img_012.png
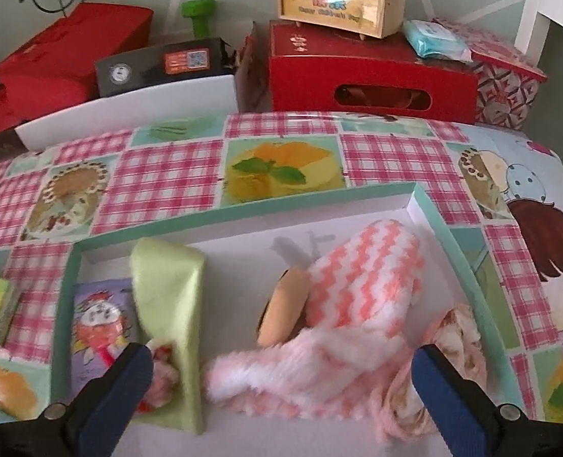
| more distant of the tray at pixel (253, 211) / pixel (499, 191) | pixel (499, 191) |
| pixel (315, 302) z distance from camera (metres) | 0.181 |
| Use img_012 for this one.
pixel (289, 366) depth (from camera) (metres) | 0.134 |
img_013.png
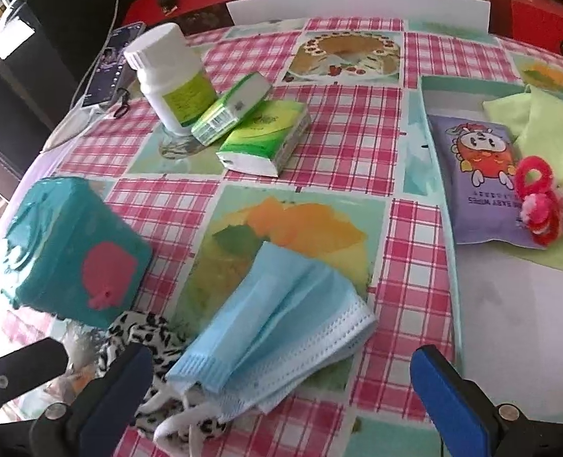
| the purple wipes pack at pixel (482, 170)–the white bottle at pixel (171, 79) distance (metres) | 0.233 |
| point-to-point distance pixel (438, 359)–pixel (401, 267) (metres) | 0.077 |
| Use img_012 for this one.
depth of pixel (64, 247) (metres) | 0.250 |
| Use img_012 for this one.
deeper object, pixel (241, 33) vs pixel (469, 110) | pixel (241, 33) |
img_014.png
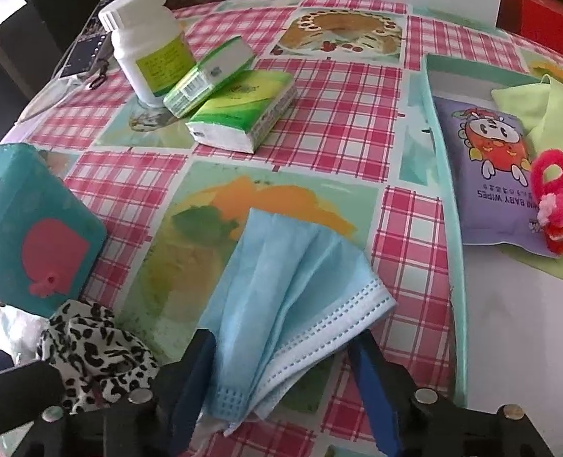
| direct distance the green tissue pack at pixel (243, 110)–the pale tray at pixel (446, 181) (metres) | 0.116 |
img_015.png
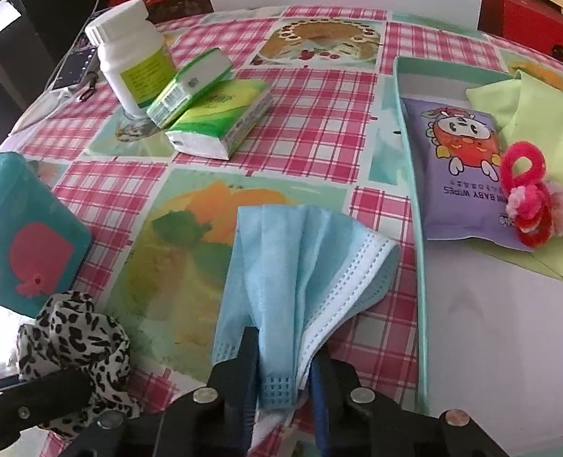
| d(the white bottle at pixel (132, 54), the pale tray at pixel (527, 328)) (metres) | 0.300 |
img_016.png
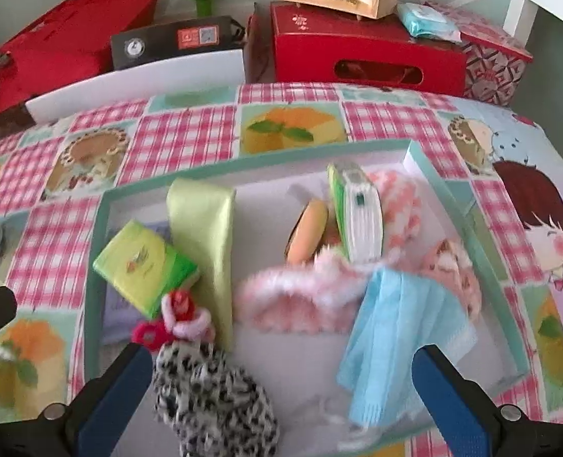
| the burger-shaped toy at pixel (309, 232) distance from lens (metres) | 0.193 |
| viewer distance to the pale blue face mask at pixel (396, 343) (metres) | 0.150 |
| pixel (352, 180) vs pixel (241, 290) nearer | pixel (352, 180) |
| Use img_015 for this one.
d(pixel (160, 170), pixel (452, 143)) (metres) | 0.180 |
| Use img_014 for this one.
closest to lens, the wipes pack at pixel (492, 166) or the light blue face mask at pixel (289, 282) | light blue face mask |
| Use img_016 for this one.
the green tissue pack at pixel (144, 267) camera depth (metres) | 0.186 |
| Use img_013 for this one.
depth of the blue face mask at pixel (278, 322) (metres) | 0.131 |
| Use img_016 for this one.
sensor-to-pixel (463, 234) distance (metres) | 0.219 |
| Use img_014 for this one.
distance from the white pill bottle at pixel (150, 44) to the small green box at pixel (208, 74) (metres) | 0.066 |
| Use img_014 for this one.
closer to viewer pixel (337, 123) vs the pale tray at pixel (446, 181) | pale tray at pixel (446, 181) |
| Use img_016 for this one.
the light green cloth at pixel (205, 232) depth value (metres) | 0.206 |
